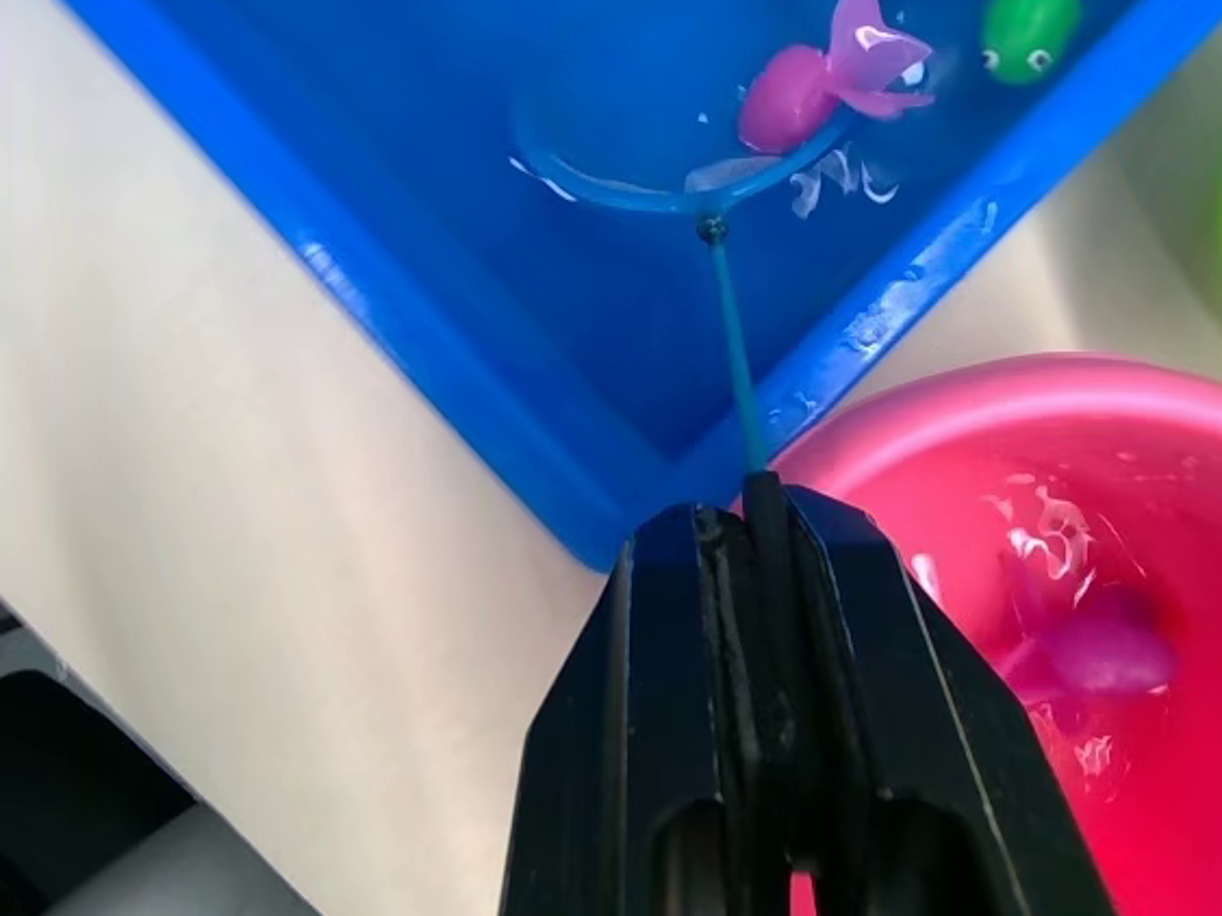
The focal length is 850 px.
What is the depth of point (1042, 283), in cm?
18.1
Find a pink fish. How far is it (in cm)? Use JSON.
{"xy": [836, 74], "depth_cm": 16.9}
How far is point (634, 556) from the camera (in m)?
0.074
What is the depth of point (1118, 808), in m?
0.169
